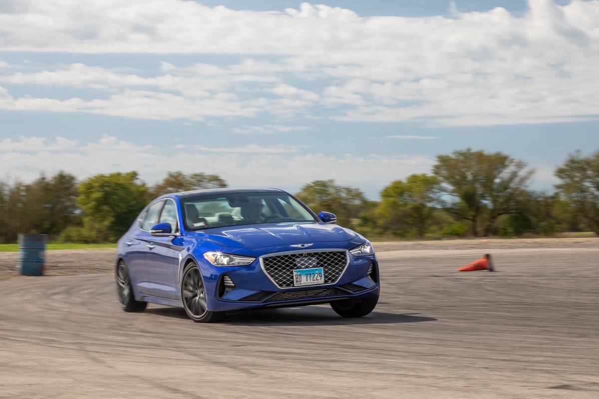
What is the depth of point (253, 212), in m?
10.633
